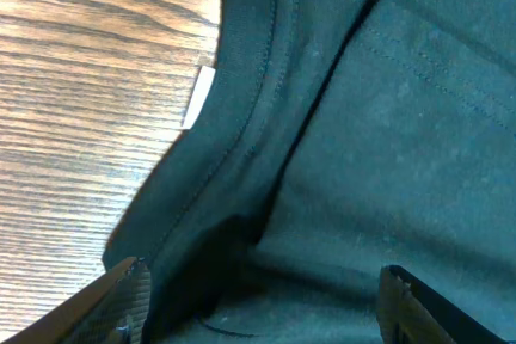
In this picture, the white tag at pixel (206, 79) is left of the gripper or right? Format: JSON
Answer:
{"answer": "left"}
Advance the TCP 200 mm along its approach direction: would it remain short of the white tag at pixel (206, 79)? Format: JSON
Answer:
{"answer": false}
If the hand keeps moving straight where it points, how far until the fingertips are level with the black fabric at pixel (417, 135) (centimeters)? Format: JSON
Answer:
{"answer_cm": 8}
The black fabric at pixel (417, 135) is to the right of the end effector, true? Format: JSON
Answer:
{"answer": true}
